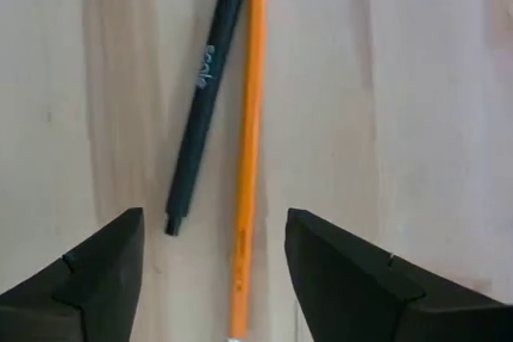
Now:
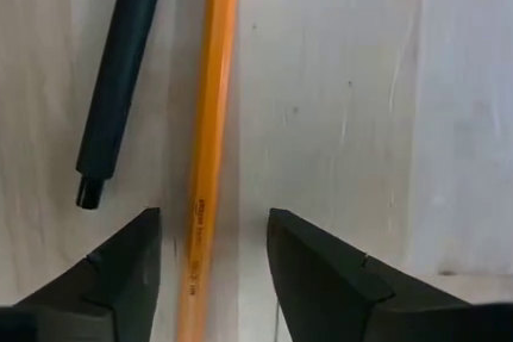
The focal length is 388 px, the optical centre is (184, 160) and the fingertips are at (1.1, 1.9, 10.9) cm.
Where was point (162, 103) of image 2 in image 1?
[216, 166]
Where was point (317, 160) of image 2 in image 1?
[318, 196]
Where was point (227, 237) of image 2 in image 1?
[260, 252]
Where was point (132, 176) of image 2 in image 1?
[199, 215]
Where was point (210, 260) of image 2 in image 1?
[249, 267]
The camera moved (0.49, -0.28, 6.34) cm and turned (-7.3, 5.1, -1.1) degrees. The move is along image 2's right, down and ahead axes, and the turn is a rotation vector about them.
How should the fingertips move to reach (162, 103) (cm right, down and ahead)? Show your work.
In image 1: (216, 166)
Lens distortion: small
Without the rotation = (216, 166) rotated by (7.3, -5.1, 1.1) degrees = (182, 117)
Disparity in x = 182 - 162 = 20 px
Pixels from centre = 182 - 184 = -2 px
Depth = (focal length * move right - pixels from centre * move ahead) / disparity = (388 * 0.49 - (-2) * 6.34) / 20 = (190.12 - (-12.68)) / 20 = 202.8 / 20 = 10.1 cm
Right of the camera = (x - centre x) * depth / focal length = (162 - 184) * 10.1 / 388 = -0.6 cm
Down from the camera = (y - centre y) * depth / focal length = (103 - 160) * 10.1 / 388 = -1.5 cm
Offset = (right, down, depth) - fingertips = (-0.6, -1.5, 10.1) - (1.1, 1.9, 10.9) = (-1.7, -3.4, -0.8) cm
If I closed now, would that point be between the fingertips? no
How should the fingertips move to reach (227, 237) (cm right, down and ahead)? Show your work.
In image 1: (260, 252)
Lens distortion: small
Without the rotation = (260, 252) rotated by (7.3, -5.1, 1.1) degrees = (222, 201)
Disparity in y = 201 - 237 = -36 px
Pixels from centre = 201 - 160 = 41 px
Depth = (focal length * move down - pixels from centre * move ahead) / disparity = (388 * (-0.28) - 41 * 6.34) / (-36) = (-108.64 - 259.94) / (-36) = -368.58 / (-36) = 10.2 cm
Right of the camera = (x - centre x) * depth / focal length = (227 - 184) * 10.2 / 388 = 1.1 cm
Down from the camera = (y - centre y) * depth / focal length = (237 - 160) * 10.2 / 388 = 2.0 cm
Offset = (right, down, depth) - fingertips = (1.1, 2.0, 10.2) - (1.1, 1.9, 10.9) = (0.0, 0.1, -0.7) cm
If I closed now, would that point be between the fingertips? yes
